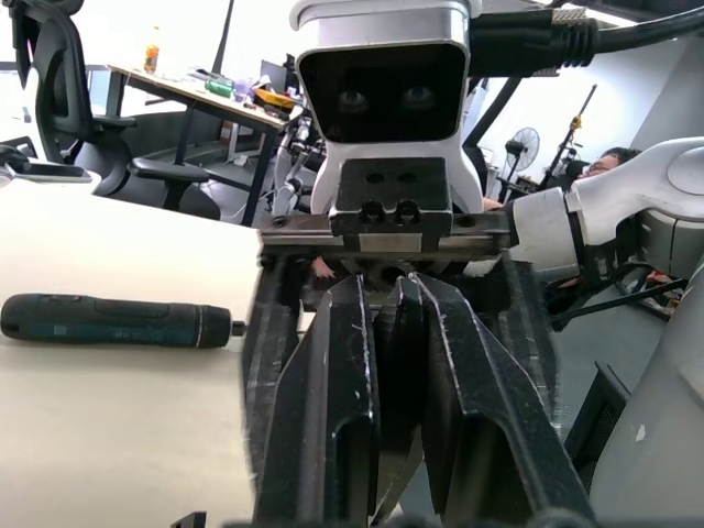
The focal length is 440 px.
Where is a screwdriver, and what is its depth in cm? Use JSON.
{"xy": [110, 320], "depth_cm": 34.9}
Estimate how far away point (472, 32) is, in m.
0.108
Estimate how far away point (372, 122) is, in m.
0.124
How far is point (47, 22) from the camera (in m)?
1.225
